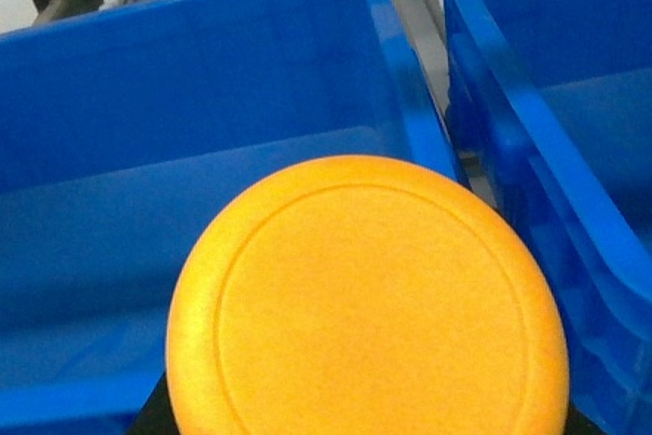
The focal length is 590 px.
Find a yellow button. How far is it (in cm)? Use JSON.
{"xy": [367, 341], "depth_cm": 6.4}
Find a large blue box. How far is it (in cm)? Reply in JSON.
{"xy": [5, 197], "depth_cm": 57.0}
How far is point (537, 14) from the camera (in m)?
0.457
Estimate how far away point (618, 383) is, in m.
0.242
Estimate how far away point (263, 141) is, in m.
0.535
